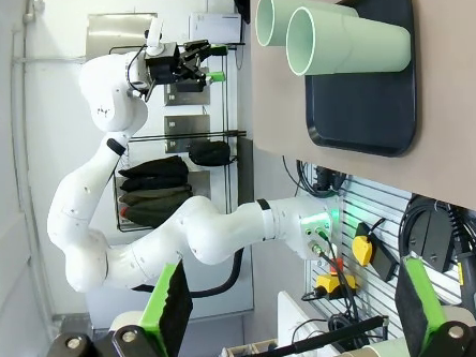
Prompt: When adding a border on one side to centre the cup, which side is left without a border, left or right? Format: JSON
Response: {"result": "left"}

Prompt: Which vertical edge of the frame is not the closest one to the black tray at 357,112, left or right? Format: JSON
Response: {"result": "left"}

